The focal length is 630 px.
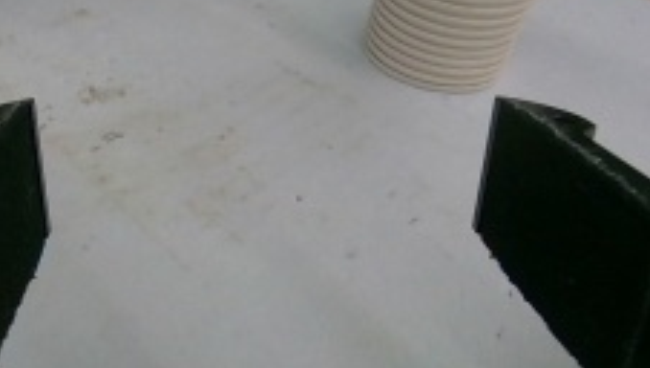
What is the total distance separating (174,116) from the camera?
0.888ft

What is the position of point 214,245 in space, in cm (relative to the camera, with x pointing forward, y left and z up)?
(22.3, 4.0, -2.2)

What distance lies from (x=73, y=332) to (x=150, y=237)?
46 mm

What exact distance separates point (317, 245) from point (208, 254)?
4.0 cm

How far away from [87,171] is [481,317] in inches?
6.07

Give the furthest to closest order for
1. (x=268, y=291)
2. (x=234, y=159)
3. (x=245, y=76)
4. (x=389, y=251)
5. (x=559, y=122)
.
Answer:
(x=245, y=76) > (x=234, y=159) > (x=389, y=251) > (x=268, y=291) > (x=559, y=122)

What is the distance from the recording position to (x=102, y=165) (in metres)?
0.240

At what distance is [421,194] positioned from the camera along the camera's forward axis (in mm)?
262

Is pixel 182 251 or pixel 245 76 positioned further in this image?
pixel 245 76

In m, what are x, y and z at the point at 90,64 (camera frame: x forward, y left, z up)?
(0.287, 0.113, 0.058)

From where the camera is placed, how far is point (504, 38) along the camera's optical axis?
308 millimetres

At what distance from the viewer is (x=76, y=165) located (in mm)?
238

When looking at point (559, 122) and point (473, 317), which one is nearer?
point (559, 122)

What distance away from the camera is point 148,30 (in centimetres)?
31.7

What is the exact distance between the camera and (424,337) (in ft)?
0.696

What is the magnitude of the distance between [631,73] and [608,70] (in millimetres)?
12

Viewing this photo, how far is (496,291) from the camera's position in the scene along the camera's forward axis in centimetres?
23.2

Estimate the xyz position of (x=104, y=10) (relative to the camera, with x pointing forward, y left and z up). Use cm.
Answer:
(32.5, 12.0, 9.5)

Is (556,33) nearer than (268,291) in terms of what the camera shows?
No

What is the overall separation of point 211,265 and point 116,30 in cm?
16.2

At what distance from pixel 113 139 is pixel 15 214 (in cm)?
16.8

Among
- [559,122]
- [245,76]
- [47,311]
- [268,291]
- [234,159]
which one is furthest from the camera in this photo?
[245,76]

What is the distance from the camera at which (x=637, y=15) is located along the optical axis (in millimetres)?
410
